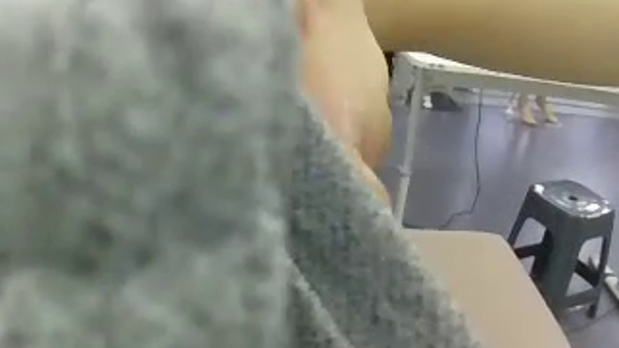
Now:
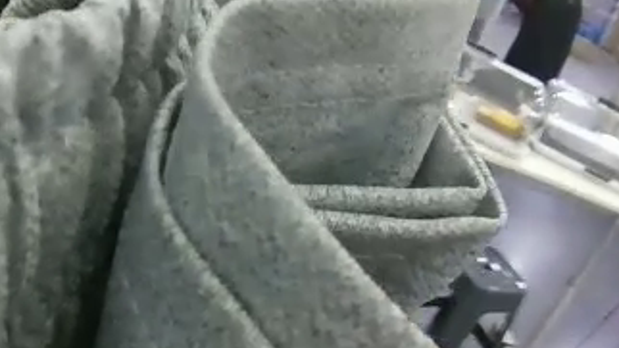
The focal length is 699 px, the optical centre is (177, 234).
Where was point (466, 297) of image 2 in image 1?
[563, 230]
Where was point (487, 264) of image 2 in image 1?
[570, 195]
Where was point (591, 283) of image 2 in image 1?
out of view
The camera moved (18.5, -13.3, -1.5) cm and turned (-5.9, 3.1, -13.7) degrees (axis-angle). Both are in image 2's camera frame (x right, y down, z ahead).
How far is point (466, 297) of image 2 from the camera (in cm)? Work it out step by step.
In image 1: (563, 230)
Lens distortion: too large to triangulate
Depth by eye ≈ 202.3 cm
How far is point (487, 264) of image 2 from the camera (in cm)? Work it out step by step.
In image 1: (570, 195)
Lens distortion: too large to triangulate
Depth by eye ≈ 210.3 cm
